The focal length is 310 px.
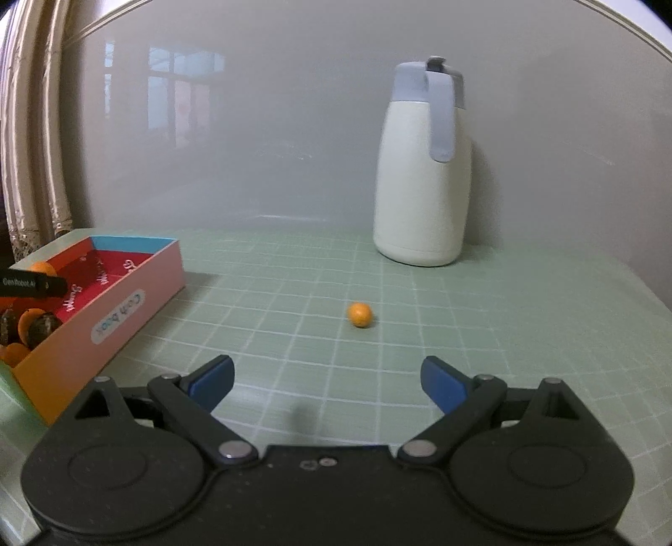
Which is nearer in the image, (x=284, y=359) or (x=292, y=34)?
(x=284, y=359)

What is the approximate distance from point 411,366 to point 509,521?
207 mm

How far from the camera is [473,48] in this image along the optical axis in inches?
13.80

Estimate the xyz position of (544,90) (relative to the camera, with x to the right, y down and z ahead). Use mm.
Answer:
(357, -327, 351)

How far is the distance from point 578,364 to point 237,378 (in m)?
0.304

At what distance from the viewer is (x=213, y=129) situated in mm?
488

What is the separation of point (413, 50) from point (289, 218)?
359 millimetres

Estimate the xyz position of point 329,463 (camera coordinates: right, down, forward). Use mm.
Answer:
(0, 34, 54)

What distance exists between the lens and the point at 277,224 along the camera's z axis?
546 millimetres

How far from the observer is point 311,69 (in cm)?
41.8

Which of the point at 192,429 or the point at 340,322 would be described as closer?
the point at 192,429

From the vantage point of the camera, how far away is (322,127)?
46.0 centimetres

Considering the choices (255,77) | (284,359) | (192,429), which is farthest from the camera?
(255,77)

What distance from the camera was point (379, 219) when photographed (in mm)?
414

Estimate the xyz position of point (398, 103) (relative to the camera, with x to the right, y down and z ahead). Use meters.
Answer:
(0.086, -0.227, 0.333)

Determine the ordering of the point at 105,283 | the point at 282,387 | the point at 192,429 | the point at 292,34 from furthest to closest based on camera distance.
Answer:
the point at 292,34 > the point at 105,283 > the point at 282,387 > the point at 192,429

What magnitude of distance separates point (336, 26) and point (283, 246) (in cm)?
37.8

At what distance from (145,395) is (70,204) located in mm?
864

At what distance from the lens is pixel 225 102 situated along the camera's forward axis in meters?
0.462

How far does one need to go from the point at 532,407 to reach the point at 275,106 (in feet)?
1.739

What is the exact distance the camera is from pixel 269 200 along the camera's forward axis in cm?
53.1

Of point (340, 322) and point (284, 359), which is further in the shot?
point (340, 322)

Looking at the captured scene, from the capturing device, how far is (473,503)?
39mm
